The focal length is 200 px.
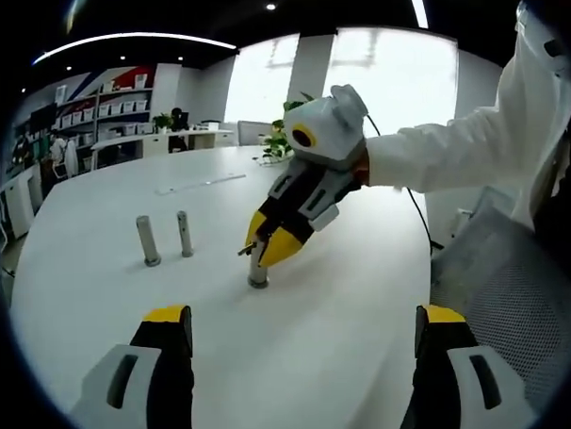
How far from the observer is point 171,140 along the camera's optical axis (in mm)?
3197

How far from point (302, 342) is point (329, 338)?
28 millimetres

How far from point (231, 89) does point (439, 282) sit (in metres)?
4.78

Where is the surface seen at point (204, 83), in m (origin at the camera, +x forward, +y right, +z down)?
(4.228, -2.250, -3.551)

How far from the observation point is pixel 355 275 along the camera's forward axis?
0.26m

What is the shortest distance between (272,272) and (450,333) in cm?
21.9

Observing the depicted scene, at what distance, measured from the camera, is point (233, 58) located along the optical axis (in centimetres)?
347.5

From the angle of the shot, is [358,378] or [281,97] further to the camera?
[281,97]

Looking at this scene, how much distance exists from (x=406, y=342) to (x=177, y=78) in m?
6.26

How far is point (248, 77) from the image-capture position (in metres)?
3.35

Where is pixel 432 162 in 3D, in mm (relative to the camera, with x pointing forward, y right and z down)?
(190, 180, -66)

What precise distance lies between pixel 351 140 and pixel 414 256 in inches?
10.98

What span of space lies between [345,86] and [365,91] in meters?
2.67

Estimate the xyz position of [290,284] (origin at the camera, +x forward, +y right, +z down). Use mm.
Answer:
(236, 6, 86)

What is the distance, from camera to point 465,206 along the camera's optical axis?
1625mm

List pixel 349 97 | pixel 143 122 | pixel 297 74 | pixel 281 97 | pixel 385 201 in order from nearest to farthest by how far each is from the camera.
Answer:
pixel 349 97 < pixel 385 201 < pixel 297 74 < pixel 281 97 < pixel 143 122

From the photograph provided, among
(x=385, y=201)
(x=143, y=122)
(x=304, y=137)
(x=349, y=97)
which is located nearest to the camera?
(x=349, y=97)

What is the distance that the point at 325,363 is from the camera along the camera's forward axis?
14.1 centimetres

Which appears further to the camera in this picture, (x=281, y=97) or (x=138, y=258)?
(x=281, y=97)

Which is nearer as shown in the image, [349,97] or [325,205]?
[349,97]

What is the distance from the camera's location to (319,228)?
20.0 centimetres

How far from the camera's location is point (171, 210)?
36.2 centimetres

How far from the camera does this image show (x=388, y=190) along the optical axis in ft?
2.52
